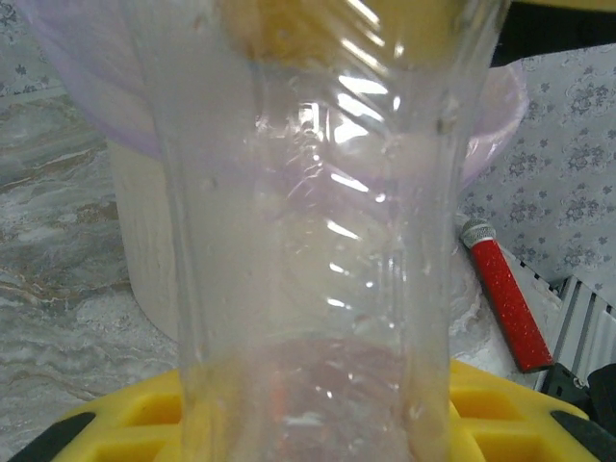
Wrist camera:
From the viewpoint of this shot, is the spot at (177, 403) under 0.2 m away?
yes
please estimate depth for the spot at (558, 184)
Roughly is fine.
about 0.60 m
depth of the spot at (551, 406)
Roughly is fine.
about 0.06 m
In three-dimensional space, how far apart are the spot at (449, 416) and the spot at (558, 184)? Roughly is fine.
about 0.66 m
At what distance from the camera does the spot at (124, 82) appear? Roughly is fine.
about 0.12 m
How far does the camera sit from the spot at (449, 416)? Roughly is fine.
about 0.06 m
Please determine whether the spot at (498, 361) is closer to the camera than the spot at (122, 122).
no
